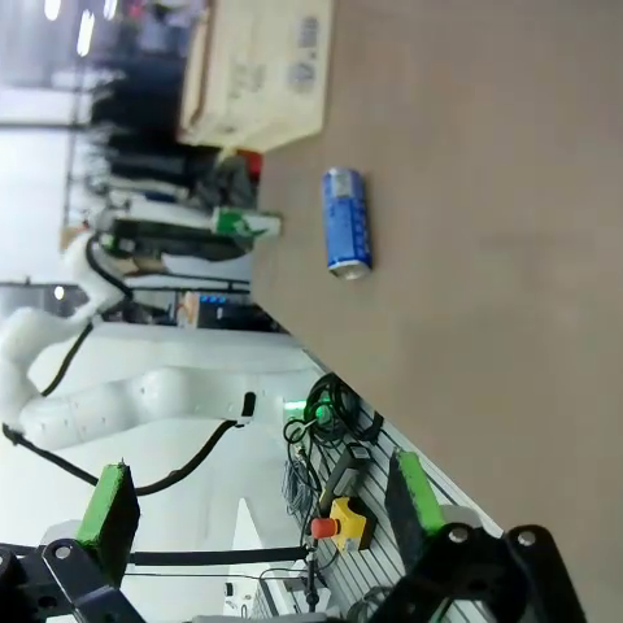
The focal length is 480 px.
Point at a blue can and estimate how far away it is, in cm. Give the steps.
Pixel: (343, 191)
Endpoints: (341, 167), (350, 280)
Span in the image = √((350 - 341)² + (280 - 167)²) = 113 px
Physical span ≈ 14.5 cm
Distance = focal length × physical span / span in the image = 480 × 14.5 / 113 = 61.6 cm
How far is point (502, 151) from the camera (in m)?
0.34
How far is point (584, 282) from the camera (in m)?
0.26
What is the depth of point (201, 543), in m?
2.04
